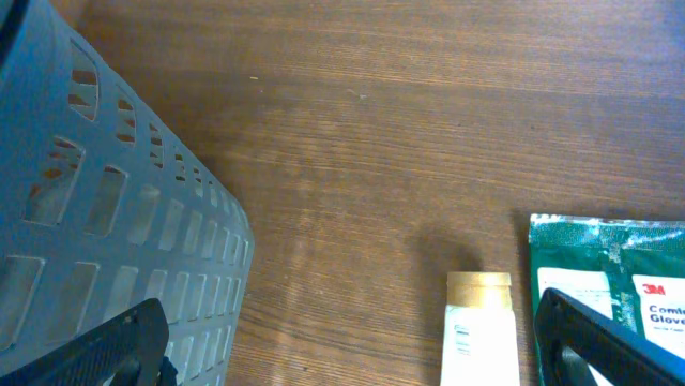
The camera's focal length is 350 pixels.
How far forward must the end effector still travel before its fingertips come level with the thin green packet located at (610, 261) (mm)?
157 millimeters
L/R offset to the thin green packet located at (610, 261) from the tips (mm)?
217 millimeters right
